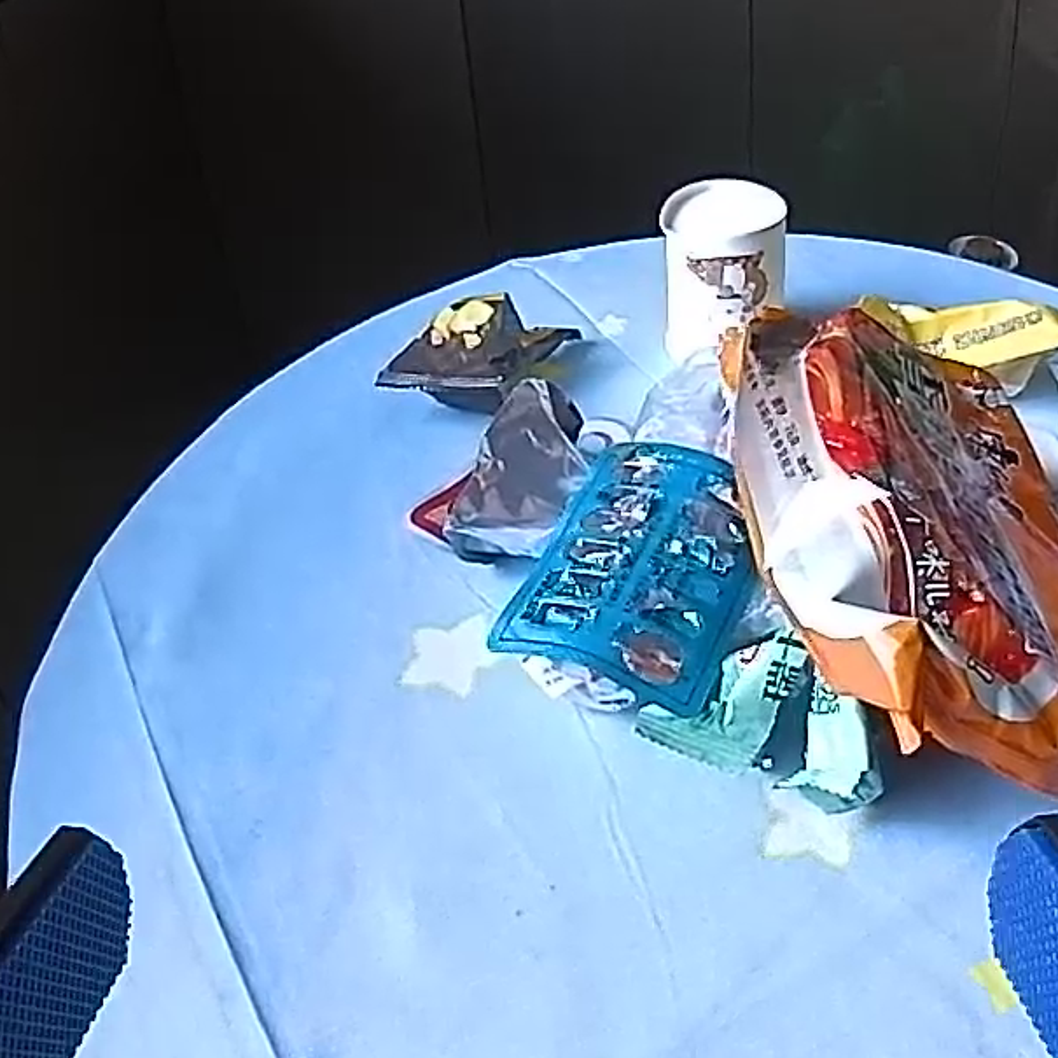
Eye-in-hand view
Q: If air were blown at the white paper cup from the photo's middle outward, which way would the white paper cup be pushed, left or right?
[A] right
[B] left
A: [A] right
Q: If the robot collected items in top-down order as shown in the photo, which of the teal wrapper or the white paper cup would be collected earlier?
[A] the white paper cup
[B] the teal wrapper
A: [A] the white paper cup
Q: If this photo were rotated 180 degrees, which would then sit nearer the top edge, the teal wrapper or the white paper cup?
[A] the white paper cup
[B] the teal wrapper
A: [B] the teal wrapper
